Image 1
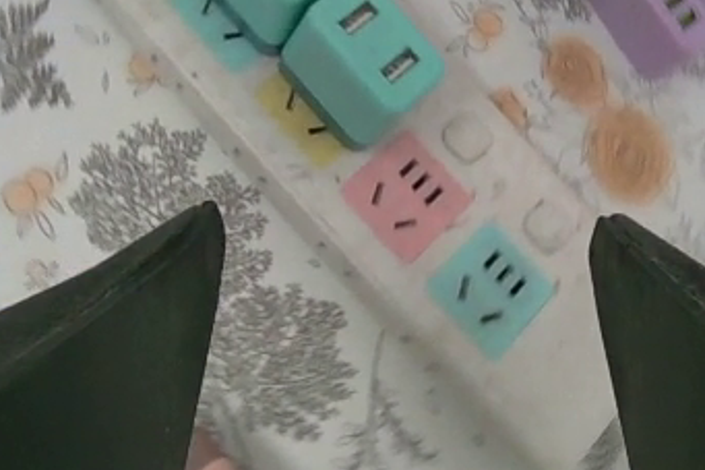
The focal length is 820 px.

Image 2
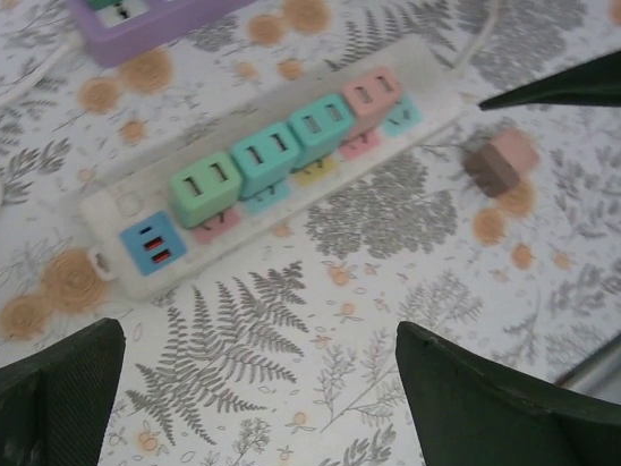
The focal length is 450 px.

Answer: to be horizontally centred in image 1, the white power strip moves left.
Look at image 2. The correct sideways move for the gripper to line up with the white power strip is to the right.
